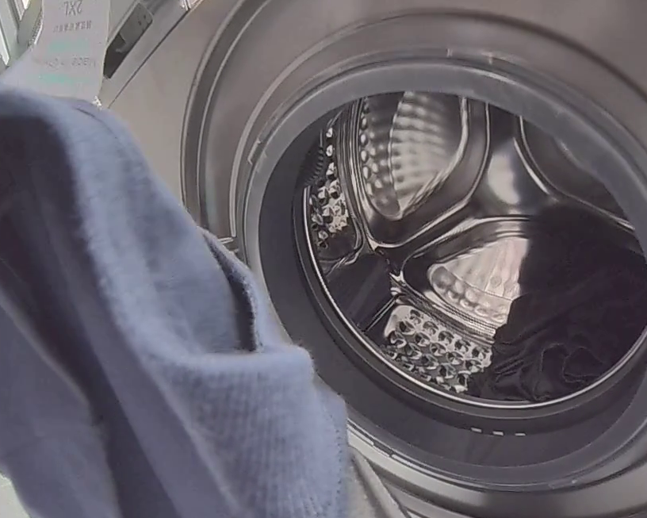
- What's the depth of the surface at (357, 366) in this frame? A rough figure will do. Don't use digits.
- Forty centimetres
- Tell me which of the surface at (629, 462) and the surface at (488, 444) sits nearer to the lens.
- The surface at (629, 462)
- Estimate how far from the lens the surface at (14, 48) is. A rough figure will do. Don't use digits.
- Two hundred fifteen centimetres
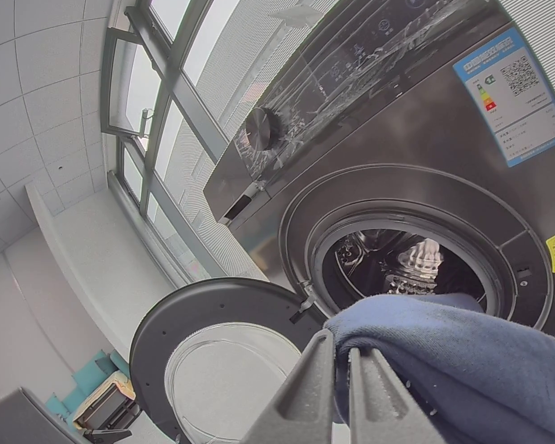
- What's the depth of the surface at (162, 264) in this frame? A rough figure will do. Don't use digits.
- Three hundred sixty-four centimetres
- Tell me which of the surface at (476, 52) and the surface at (150, 223) sits nearer to the lens.
- The surface at (476, 52)
- Estimate how far from the lens the surface at (162, 217) is. A rough figure will do. Don't use digits.
- Three hundred thirty centimetres
